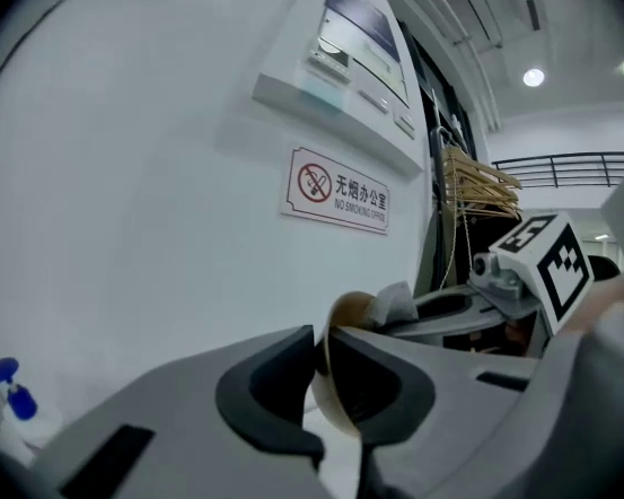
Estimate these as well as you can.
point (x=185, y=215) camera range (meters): 0.177
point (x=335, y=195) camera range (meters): 0.288
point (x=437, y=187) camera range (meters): 0.362
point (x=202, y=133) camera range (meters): 0.175
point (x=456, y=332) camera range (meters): 0.090
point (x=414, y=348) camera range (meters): 0.061
